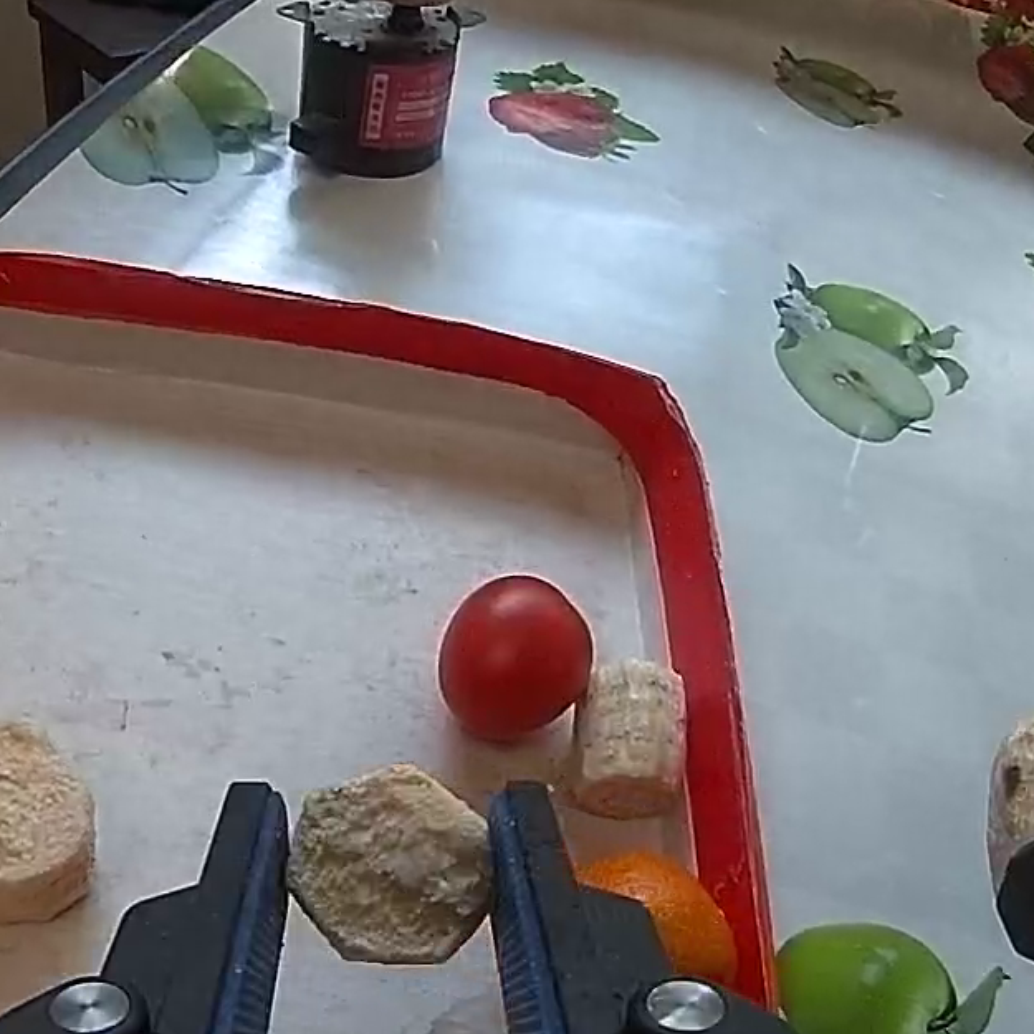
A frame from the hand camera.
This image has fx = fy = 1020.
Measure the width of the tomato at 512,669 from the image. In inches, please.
Somewhere near 1.3 inches.
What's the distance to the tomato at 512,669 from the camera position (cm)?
Depth: 20.3 centimeters.
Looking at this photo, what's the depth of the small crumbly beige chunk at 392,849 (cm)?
Looks like 11.6 centimeters.
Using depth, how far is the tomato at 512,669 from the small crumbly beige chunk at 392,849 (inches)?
Straight line: 3.6 inches.
